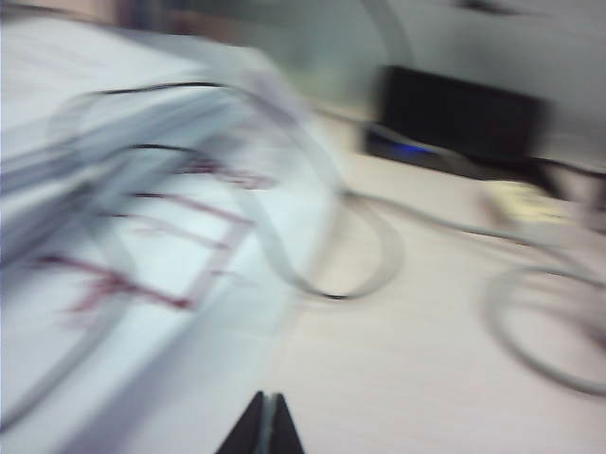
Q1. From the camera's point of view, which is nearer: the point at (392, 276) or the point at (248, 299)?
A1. The point at (248, 299).

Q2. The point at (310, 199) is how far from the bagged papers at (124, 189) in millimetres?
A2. 144mm.

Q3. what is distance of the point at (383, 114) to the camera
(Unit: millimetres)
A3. 600mm.

